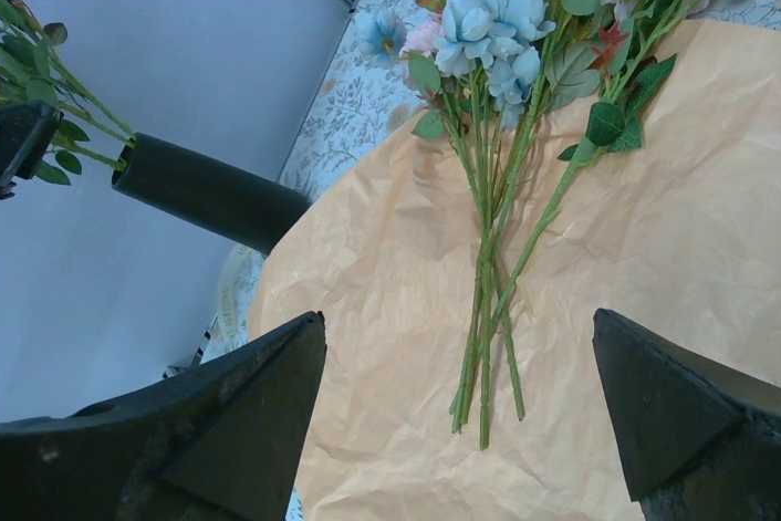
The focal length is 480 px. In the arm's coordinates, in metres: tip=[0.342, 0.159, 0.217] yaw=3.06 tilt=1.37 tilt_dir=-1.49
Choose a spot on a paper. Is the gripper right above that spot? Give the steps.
Paper: at (738, 233)
Spot straight below the gripper: (662, 397)
Gap right in the picture ≈ 0.063 m
Gap up in the picture ≈ 0.083 m
Picture right, in the arm's axes = (cos(yaw), sin(yaw)) = (cos(3.06), sin(3.06)) = (-0.997, 0.082)
Picture up, in the arm's axes = (-sin(yaw), cos(yaw)) = (-0.082, -0.997)
Move = gap right · picture right + gap up · picture up = 0.063 · (-0.997, 0.082) + 0.083 · (-0.082, -0.997) = (-0.070, -0.078) m
Goal = tip + move = (0.342, 0.159) + (-0.070, -0.078) = (0.272, 0.081) m
Length of the move = √((-0.070)² + (-0.078)²) = 0.105 m
Lined up (within 0.02 m)? 0.105 ≥ 0.02, so no
